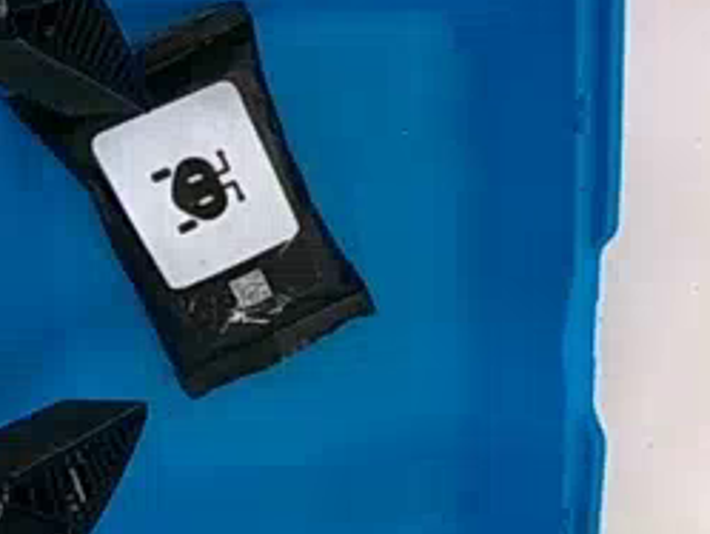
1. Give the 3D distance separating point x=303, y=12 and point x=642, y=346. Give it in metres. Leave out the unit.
0.263
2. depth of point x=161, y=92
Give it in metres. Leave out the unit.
0.224
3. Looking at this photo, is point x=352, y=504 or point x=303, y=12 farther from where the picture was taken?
point x=352, y=504
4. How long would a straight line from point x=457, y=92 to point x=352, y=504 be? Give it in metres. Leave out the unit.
0.216
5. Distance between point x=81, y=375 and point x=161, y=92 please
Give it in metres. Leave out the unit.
0.129
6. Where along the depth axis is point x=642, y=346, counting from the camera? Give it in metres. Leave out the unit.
0.355
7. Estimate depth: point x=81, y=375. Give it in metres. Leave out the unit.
0.269
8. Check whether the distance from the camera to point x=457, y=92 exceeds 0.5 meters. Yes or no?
No
